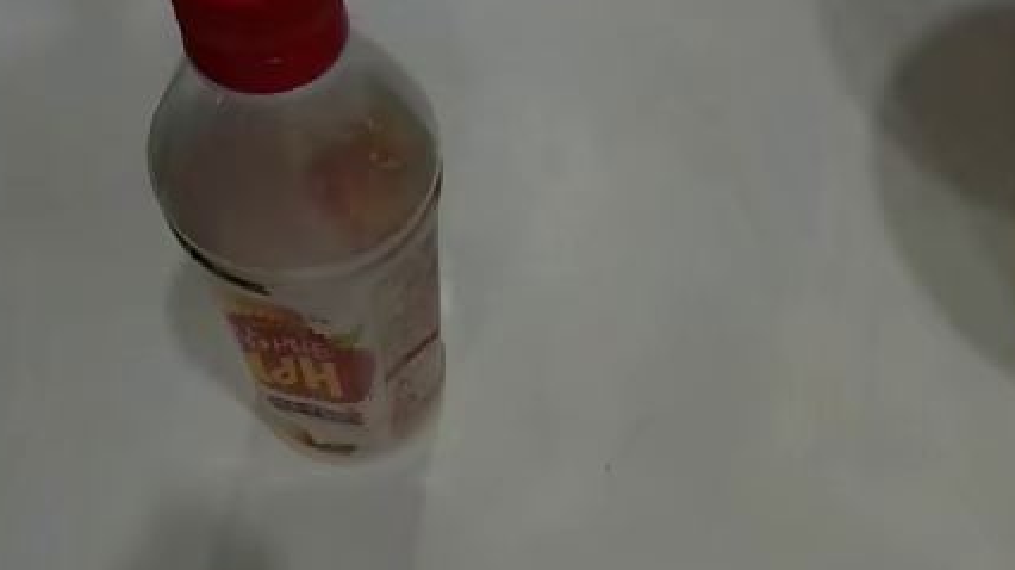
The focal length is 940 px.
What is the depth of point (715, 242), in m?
0.390
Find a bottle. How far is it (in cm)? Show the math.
Location: (313, 191)
Edge pixels: (173, 226), (423, 103)
Size in pixels = √((423 − 173)² + (226 − 103)²) = 279 px
True size ≈ 6.2 cm
Depth = focal length × true size / size in pixels = 940 × 6.2 / 279 = 20.9 cm
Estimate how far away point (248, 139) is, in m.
0.185
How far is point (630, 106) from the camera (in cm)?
41.0
